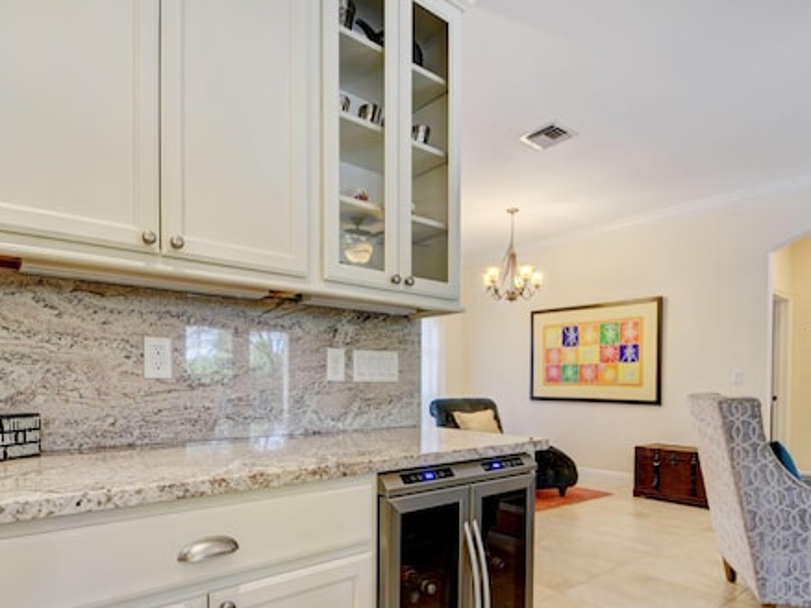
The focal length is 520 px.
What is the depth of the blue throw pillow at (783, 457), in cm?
249.4
